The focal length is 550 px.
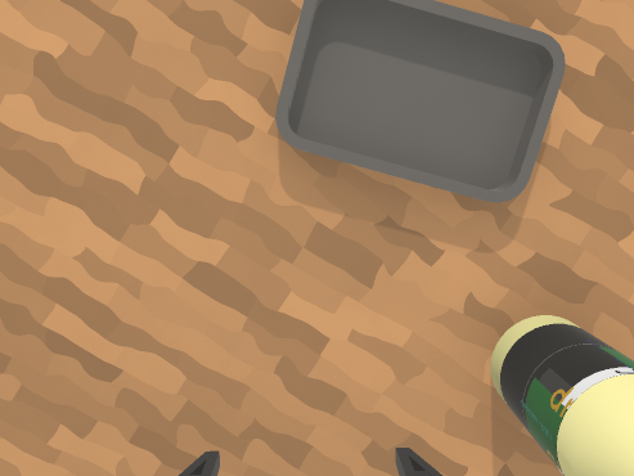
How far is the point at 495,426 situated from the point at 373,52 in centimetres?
20.4

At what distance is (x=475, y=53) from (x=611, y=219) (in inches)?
4.27

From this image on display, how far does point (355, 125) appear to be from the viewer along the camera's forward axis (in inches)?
10.46

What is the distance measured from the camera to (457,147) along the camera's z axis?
10.54 inches

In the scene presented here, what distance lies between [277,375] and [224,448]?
50 millimetres

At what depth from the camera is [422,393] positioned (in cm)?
28.9

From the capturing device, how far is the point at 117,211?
27.4cm

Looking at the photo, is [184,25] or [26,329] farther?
[26,329]

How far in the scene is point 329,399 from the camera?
11.37 inches

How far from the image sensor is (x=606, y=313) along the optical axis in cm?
28.3

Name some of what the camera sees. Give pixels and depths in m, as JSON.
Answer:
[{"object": "bottle", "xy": [616, 431], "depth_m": 0.186}, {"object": "tray", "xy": [418, 89], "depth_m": 0.264}]

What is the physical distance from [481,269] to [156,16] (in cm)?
20.3

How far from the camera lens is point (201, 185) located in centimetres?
27.2

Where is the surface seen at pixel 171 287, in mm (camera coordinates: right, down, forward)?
(-75, 25, 280)

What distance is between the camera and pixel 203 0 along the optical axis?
26.0 cm

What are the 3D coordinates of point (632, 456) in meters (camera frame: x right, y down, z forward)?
(0.103, 0.072, 0.180)
